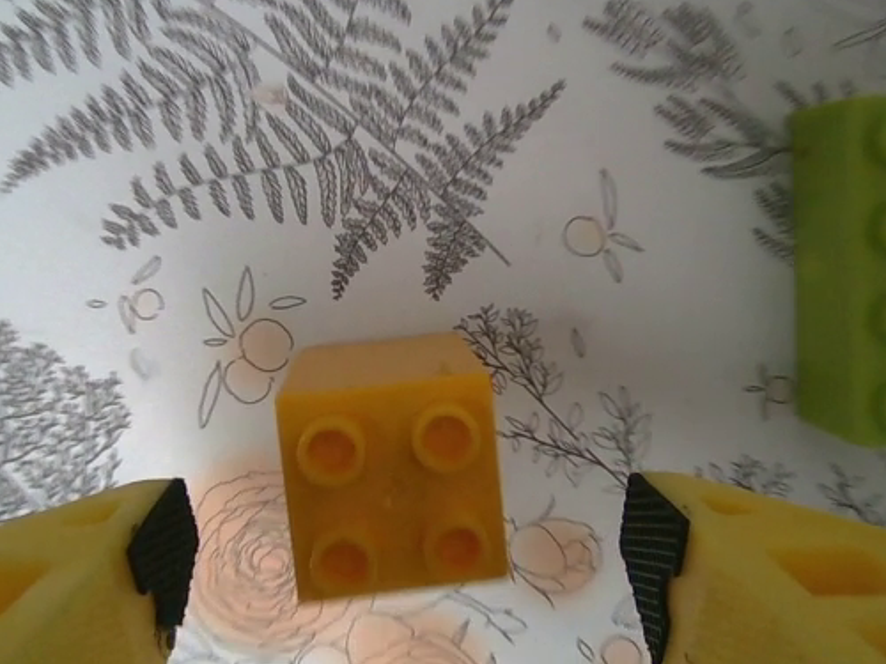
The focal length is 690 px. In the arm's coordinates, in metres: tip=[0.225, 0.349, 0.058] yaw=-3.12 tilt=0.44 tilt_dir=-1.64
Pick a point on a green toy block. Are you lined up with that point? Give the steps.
Green toy block: pixel (879, 158)
Going straight down, the gripper lands at: (409, 497)
Gap right in the picture ≈ 0.085 m
Gap up in the picture ≈ 0.049 m
Picture right, in the arm's axes = (cos(yaw), sin(yaw)) = (cos(-3.12), sin(-3.12)) = (-1.000, -0.022)
Picture up, in the arm's axes = (-sin(yaw), cos(yaw)) = (0.022, -1.000)
Move = gap right × picture right + gap up × picture up = 0.085 × (-1.000, -0.022) + 0.049 × (0.022, -1.000) = (-0.084, -0.051) m
Target = tip + move = (0.225, 0.349) + (-0.084, -0.051) = (0.141, 0.298) m
Distance to move = √((-0.084)² + (-0.051)²) = 0.098 m
Lined up (within 0.02 m)? 0.098 ≥ 0.02, so no
